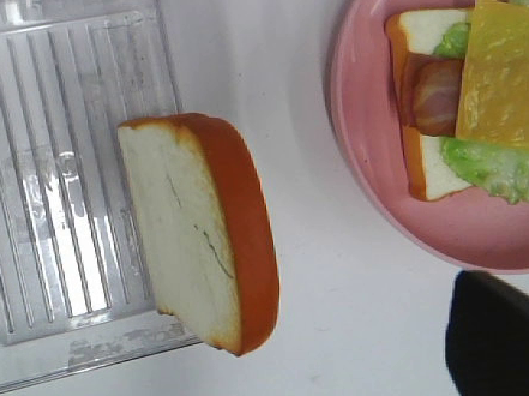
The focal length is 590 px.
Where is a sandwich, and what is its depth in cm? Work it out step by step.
Position in the image: (497, 78)
Endpoints: (492, 0), (504, 198)
Apparent size = √((504 − 492)² + (198 − 0)²) = 198 px
Physical size ≈ 11.2 cm
Distance from the camera = focal length × physical size ÷ apparent size = 590 × 11.2 ÷ 198 = 33.4 cm
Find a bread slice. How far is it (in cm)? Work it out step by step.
Position in the image: (192, 180)
Endpoints: (180, 115), (230, 352)
Apparent size = √((230 − 180)² + (352 − 115)²) = 242 px
Physical size ≈ 9.7 cm
Distance from the camera = focal length × physical size ÷ apparent size = 590 × 9.7 ÷ 242 = 23.6 cm
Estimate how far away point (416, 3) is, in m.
0.35
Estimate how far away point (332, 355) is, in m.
0.36
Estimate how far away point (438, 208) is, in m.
0.36
